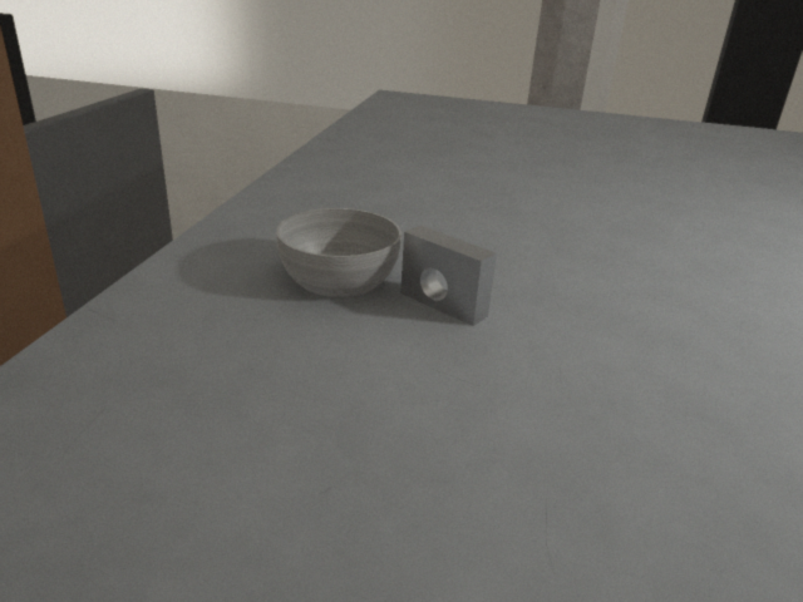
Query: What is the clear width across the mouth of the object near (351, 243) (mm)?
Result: 114 mm
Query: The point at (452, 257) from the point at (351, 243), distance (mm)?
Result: 152 mm
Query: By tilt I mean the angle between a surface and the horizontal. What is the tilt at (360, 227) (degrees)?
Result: 81 degrees
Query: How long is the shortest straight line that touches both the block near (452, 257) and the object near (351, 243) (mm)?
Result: 7 mm
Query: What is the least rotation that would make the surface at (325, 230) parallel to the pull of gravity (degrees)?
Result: 13 degrees
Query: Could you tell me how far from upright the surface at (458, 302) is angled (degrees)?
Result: 0 degrees
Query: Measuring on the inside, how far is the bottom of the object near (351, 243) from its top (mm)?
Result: 43 mm
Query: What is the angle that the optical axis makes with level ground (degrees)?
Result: 29 degrees
